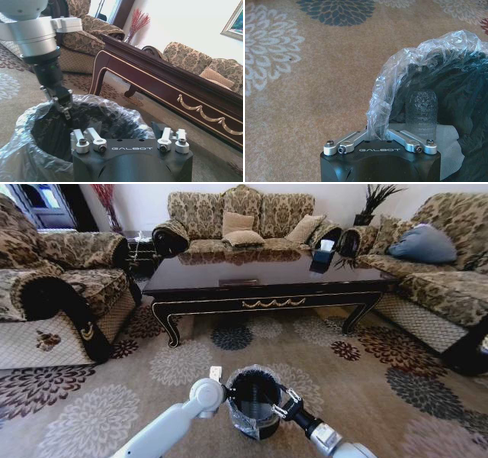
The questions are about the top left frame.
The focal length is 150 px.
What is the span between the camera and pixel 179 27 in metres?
2.77

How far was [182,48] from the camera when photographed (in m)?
2.50

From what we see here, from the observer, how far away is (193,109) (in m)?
0.78

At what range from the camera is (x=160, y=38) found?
2945 mm

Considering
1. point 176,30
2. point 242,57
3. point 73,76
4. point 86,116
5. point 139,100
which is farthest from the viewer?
point 176,30

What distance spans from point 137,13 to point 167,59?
1.15 meters

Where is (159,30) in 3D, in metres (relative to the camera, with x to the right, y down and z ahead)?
(0.791, -1.235, 2.951)

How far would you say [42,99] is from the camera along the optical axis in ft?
3.01

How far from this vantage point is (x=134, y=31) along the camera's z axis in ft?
9.95

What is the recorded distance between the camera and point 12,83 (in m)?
0.93

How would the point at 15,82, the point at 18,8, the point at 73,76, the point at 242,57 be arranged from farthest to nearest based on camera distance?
the point at 242,57, the point at 73,76, the point at 15,82, the point at 18,8

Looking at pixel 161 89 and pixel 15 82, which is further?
pixel 15 82

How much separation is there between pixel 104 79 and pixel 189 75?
140.7 cm

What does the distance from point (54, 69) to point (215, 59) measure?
2671 millimetres

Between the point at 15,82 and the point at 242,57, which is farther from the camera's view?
the point at 242,57

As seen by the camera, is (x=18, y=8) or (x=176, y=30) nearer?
(x=18, y=8)

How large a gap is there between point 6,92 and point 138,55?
0.78 m

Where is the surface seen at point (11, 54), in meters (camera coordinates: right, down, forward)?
(-0.986, -0.344, 1.346)

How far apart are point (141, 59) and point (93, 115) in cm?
60.4

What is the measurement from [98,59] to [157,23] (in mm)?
2406

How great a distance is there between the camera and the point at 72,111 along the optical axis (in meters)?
0.35

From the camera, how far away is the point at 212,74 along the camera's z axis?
2228 millimetres

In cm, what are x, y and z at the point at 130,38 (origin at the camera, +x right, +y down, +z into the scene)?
(21.6, -109.9, 306.7)
